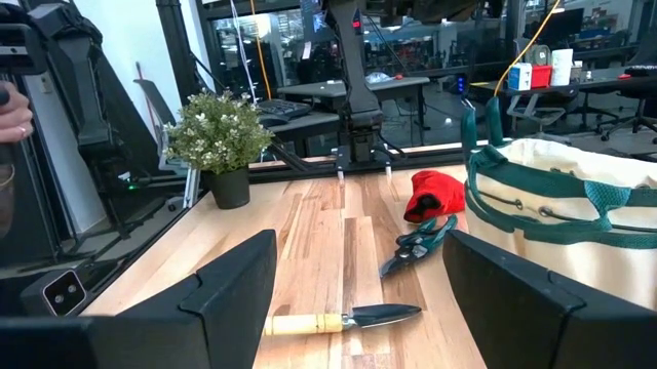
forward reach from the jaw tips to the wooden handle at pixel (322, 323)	159 mm
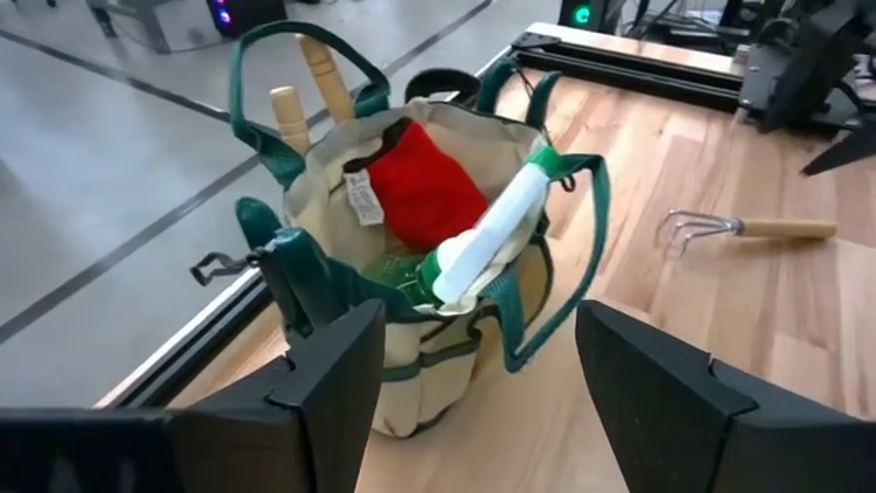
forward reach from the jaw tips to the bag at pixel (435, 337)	87 mm
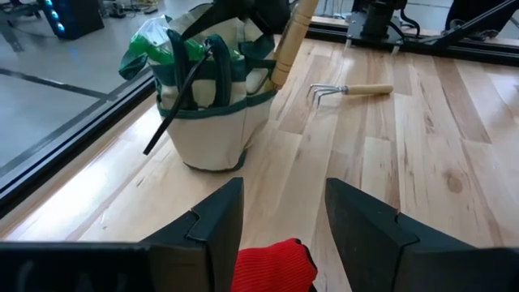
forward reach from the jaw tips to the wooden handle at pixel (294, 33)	173 mm
